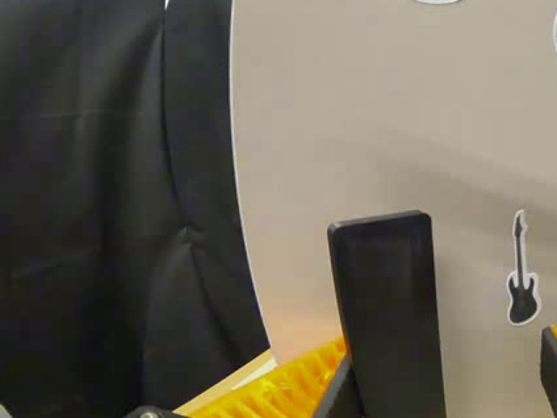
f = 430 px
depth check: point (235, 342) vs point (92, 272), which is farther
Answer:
point (235, 342)
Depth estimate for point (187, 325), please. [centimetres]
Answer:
112.0
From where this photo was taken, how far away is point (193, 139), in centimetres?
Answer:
109.0
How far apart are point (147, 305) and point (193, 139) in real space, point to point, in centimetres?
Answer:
49.2
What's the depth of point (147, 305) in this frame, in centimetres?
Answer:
106.9
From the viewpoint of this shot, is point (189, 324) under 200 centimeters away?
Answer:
Yep.
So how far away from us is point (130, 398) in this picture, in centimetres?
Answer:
100.7
